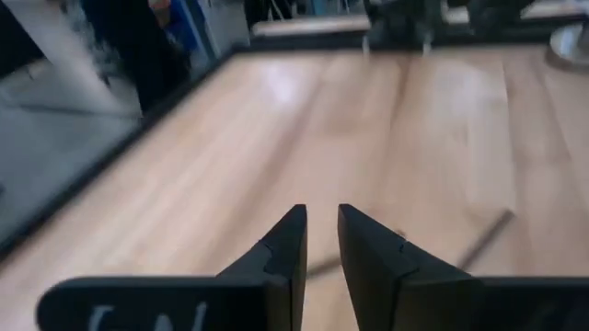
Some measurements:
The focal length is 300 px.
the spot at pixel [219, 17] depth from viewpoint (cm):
286.0
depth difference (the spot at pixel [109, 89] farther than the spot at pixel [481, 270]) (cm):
279.6
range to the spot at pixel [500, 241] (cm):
25.2
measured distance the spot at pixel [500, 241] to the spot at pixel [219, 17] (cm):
315.7
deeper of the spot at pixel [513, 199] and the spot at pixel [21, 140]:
spot at pixel [21, 140]
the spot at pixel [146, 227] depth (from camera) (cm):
34.5
